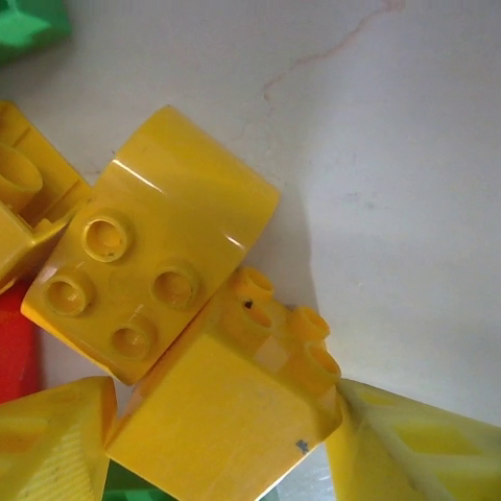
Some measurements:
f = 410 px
> Should I tell a person facing the camera to turn to their right from the curved yellow brick seen at (148,276) to find the yellow lego seen at (237,408)?
no
> With the camera turning rightward, would whatever is at the centre of the current view leave the shot earlier or later than the curved yellow brick seen at (148,276)?
later
